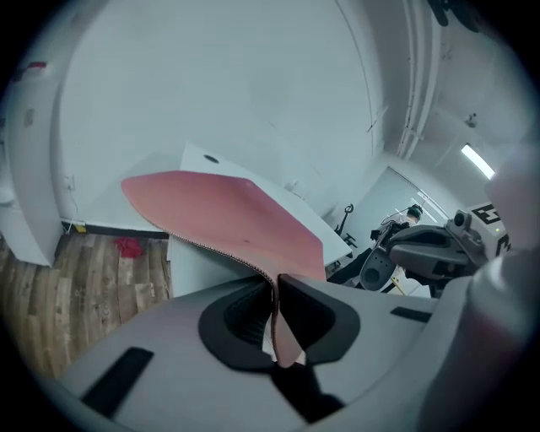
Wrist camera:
In three-dimensional space, how far apart are the spot at pixel column 367, row 132 and the spot @ column 197, row 160? Tell me briefly.
Answer: roughly 2.06 m
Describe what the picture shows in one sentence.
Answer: A gripper with black fingertips pinches a pink flexible sheet in a white-walled room with a wood-look floor, with dark equipment in the background on the right.
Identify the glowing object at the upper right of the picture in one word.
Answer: light
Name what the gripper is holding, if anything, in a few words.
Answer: a pink sheet of flexible material
